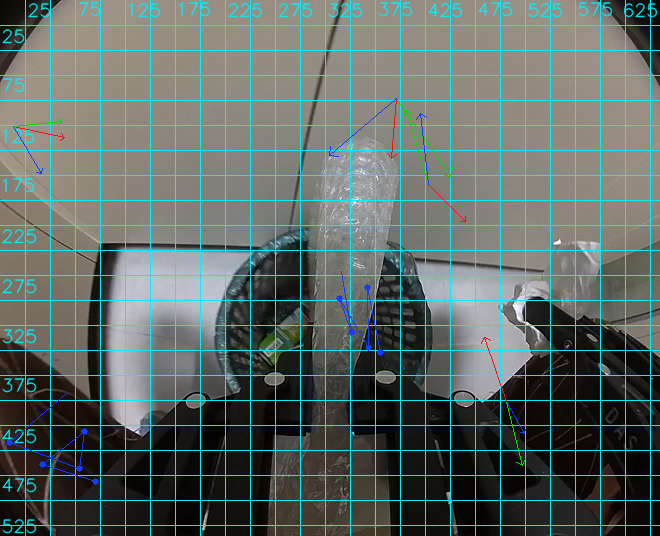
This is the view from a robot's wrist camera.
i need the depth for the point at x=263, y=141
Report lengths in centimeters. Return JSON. {"estimate_cm": 19.9}
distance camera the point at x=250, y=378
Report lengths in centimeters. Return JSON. {"estimate_cm": 30.3}
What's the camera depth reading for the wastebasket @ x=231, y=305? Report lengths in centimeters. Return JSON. {"estimate_cm": 28.4}
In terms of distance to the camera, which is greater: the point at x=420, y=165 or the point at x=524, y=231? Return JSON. {"estimate": "point at x=524, y=231"}
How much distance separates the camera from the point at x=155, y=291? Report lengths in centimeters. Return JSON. {"estimate_cm": 48.5}
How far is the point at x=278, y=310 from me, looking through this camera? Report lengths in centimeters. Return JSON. {"estimate_cm": 47.9}
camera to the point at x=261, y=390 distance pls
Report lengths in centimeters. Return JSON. {"estimate_cm": 6.9}
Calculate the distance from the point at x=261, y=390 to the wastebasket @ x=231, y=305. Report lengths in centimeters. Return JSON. {"estimate_cm": 23.5}
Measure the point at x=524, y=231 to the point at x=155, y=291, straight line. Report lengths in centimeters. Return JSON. {"estimate_cm": 77.5}
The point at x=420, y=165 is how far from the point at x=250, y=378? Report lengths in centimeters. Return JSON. {"estimate_cm": 32.4}
